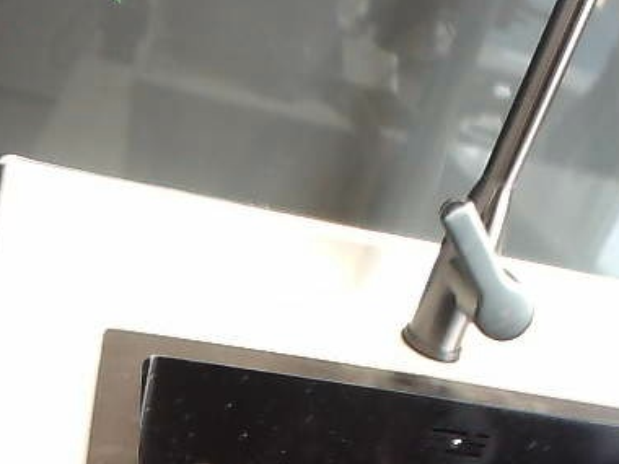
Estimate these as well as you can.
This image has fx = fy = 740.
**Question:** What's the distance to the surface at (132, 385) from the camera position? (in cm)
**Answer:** Approximately 42 centimetres

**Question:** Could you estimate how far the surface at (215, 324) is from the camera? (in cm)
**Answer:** Approximately 52 centimetres

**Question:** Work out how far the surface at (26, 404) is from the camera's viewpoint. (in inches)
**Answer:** Approximately 15 inches

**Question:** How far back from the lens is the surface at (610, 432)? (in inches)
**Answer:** Approximately 21 inches

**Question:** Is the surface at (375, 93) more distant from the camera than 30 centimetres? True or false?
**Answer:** True

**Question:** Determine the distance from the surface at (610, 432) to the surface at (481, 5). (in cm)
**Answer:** Approximately 32 centimetres

